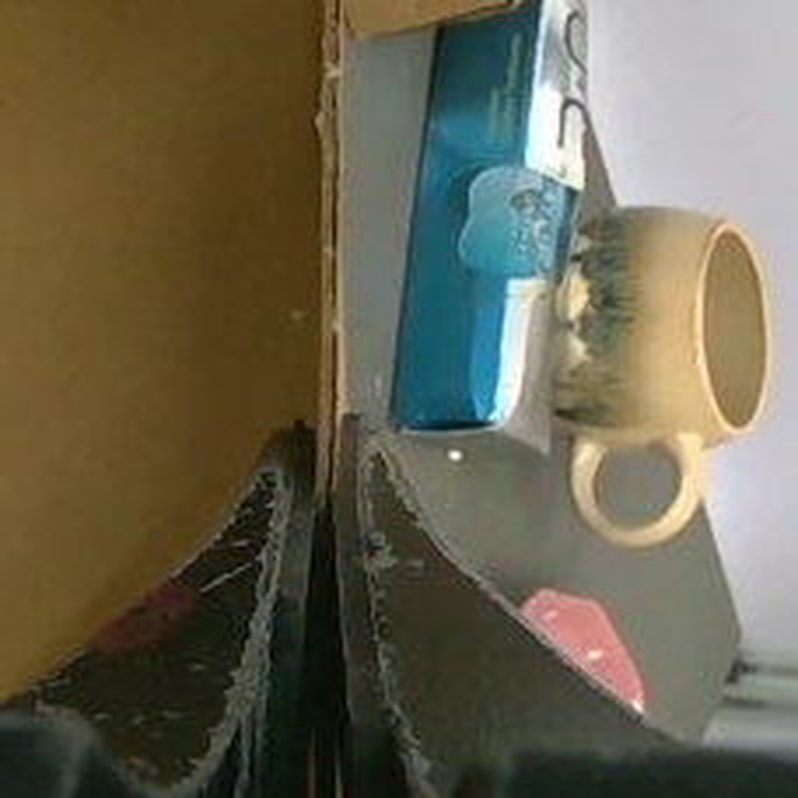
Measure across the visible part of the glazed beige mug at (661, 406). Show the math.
Physical span ≈ 12.9 cm
Edges: (661, 208), (661, 540)
Span in pixels = 540 − 208 = 332 px
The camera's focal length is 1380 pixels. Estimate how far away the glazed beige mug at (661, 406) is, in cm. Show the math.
Distance from the camera = focal length × physical span / span in pixels = 1380 × 12.9 / 332 = 53.6 cm
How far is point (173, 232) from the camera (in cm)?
18.8
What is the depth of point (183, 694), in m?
0.08
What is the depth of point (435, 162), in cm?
52.3
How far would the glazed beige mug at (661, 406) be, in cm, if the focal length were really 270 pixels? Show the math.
Distance from the camera = focal length × physical span / span in pixels = 270 × 12.9 / 332 = 10.5 cm
